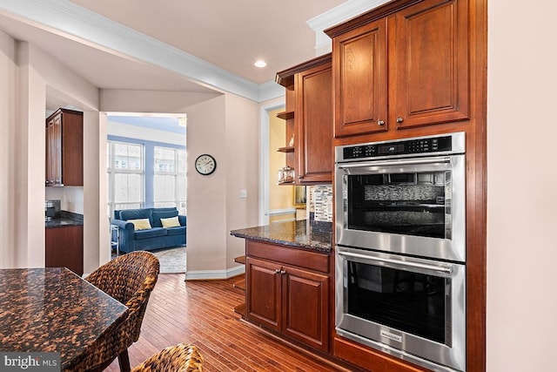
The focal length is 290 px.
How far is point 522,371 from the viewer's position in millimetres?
1399

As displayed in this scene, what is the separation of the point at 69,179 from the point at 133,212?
8.26 ft

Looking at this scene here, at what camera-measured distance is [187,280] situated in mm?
4086

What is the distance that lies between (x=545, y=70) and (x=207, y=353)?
2.77 m

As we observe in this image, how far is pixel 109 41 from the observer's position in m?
2.80

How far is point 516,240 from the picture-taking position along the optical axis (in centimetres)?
141

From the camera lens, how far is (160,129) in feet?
24.1

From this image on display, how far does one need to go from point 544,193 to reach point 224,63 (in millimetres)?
3476

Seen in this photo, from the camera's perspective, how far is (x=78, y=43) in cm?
269

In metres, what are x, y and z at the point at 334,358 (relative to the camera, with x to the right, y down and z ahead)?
(0.41, 1.25, 2.09)

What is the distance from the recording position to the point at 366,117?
6.19ft

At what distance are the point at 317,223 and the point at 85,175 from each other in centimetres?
333

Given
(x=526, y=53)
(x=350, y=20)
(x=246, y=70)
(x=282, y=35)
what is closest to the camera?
(x=526, y=53)

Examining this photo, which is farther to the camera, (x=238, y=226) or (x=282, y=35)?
(x=238, y=226)

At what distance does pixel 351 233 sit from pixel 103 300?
142cm

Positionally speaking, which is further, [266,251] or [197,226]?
[197,226]

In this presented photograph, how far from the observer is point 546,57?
1332 mm

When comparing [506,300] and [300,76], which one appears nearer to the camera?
[506,300]

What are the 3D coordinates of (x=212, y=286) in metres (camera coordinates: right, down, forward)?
(-0.89, 1.35, 3.88)

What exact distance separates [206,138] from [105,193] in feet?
5.35

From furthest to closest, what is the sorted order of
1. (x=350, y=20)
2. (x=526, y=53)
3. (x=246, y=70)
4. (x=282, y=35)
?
1. (x=246, y=70)
2. (x=282, y=35)
3. (x=350, y=20)
4. (x=526, y=53)

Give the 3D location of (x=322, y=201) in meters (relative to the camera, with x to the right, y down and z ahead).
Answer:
(0.44, 0.16, 2.87)

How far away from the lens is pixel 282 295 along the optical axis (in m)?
2.32
